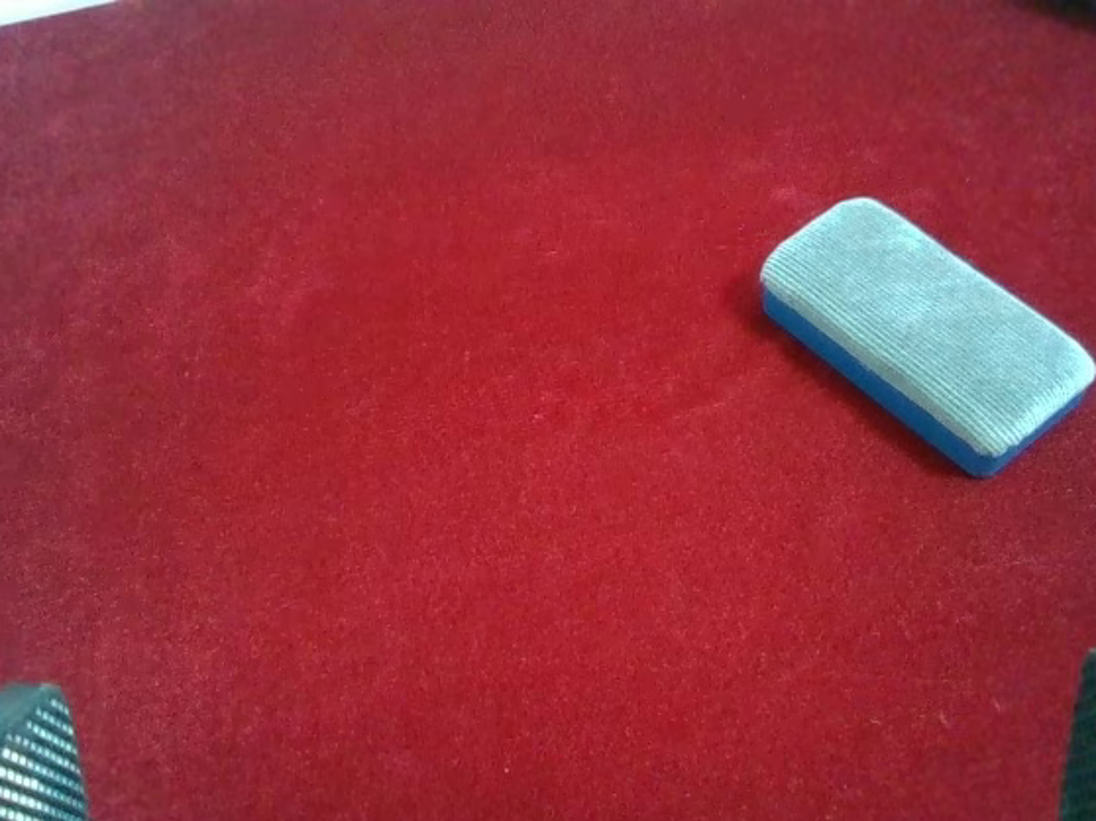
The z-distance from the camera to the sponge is forty-one centimetres.
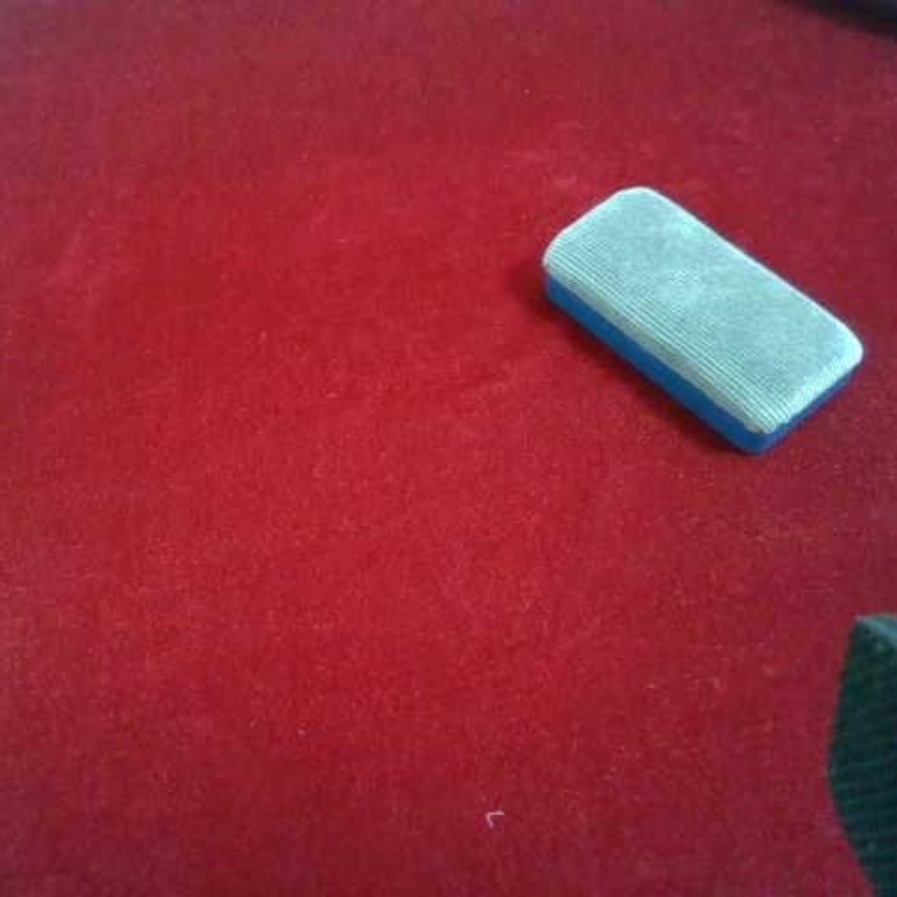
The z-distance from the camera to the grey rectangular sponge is forty-one centimetres.
